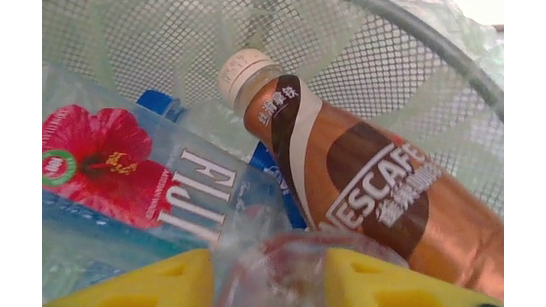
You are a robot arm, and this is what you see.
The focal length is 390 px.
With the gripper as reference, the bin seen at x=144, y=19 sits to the left.
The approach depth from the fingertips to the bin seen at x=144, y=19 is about 0.092 m.
